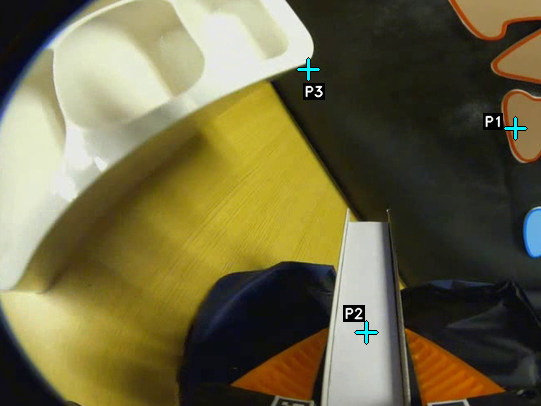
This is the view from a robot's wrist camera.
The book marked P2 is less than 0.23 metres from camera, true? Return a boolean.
True

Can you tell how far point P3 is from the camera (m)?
About 0.349 metres from the camera.

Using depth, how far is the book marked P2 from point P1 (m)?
Best guess: 0.362 metres.

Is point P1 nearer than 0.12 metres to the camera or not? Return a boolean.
False

